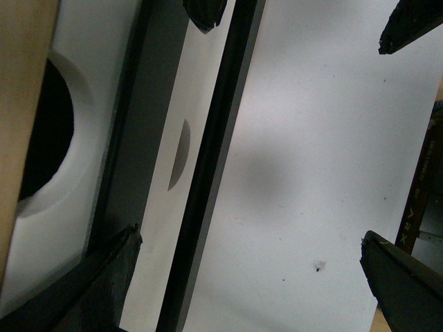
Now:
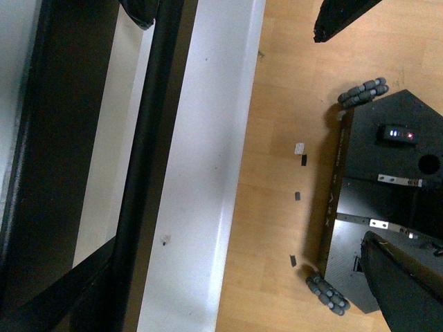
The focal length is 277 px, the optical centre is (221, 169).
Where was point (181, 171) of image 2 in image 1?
[344, 197]
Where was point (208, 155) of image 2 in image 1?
[376, 183]
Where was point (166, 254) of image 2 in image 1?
[319, 281]
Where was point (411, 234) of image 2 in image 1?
out of view
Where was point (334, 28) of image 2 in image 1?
on the gripper
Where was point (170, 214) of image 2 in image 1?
[328, 240]
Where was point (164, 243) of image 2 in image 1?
[318, 269]
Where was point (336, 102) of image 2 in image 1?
hidden
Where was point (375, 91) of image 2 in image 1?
out of view
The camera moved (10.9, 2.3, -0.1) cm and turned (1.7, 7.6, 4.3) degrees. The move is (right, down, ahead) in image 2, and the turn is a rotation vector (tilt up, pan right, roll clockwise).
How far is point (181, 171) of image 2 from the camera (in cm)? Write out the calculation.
Same point in image 1: (344, 197)
Lens distortion: small
Without the rotation = (344, 197) rotated by (-1.7, -7.6, -4.3) degrees = (304, 196)
Disparity in x = 304 − 181 = 123 px
Pixels from centre = 304 − 221 = 83 px
Depth = (focal length × move right − pixels from centre × move ahead) ÷ disparity = (277 × 10.9 − 83 × (-0.1)) ÷ 123 = (3019.3 − (-8.3)) ÷ 123 = 3027.6 ÷ 123 = 24.6 cm
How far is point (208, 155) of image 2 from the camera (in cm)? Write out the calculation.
Same point in image 1: (376, 183)
Lens distortion: small
Without the rotation = (376, 183) rotated by (-1.7, -7.6, -4.3) degrees = (332, 180)
Disparity in x = 332 − 208 = 124 px
Pixels from centre = 332 − 221 = 111 px
Depth = (focal length × move right − pixels from centre × move ahead) ÷ disparity = (277 × 10.9 − 111 × (-0.1)) ÷ 124 = (3019.3 − (-11.1)) ÷ 124 = 3030.4 ÷ 124 = 24.4 cm
